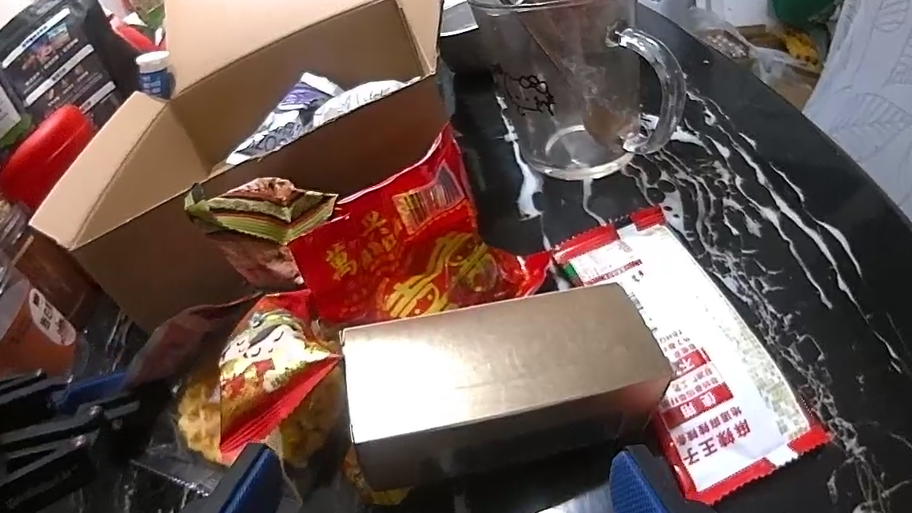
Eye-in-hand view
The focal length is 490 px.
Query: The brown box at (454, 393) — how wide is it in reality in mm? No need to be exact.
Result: 53 millimeters.
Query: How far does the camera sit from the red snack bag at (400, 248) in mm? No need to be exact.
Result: 188 millimeters.
